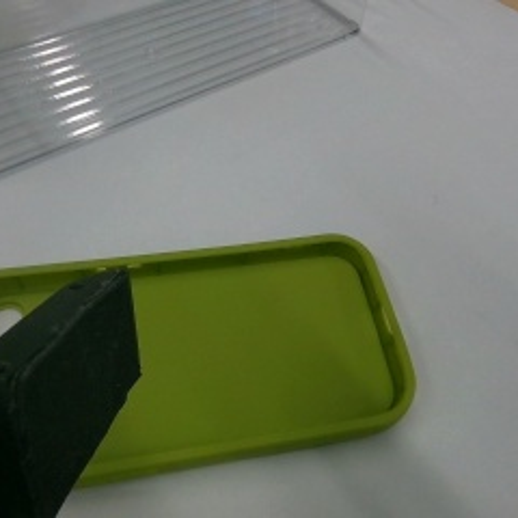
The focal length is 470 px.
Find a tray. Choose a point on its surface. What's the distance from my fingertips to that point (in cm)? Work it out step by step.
Where the fingertips would meet: pixel (338, 285), depth ≈ 11.2 cm
Tray: pixel (277, 372), depth ≈ 16.4 cm
Forward = object depth - fingertip depth = 16.4 - 11.2 = 5.2 cm
Right of the fingertips ≈ -1.7 cm
Down from the fingertips ≈ 3.3 cm
Total distance = √(forward² + right² + down²) = √(5.2² + (-1.7)² + 3.3²) = 6.4 cm
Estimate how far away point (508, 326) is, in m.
0.183
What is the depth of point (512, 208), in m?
0.219
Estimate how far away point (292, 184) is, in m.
0.217
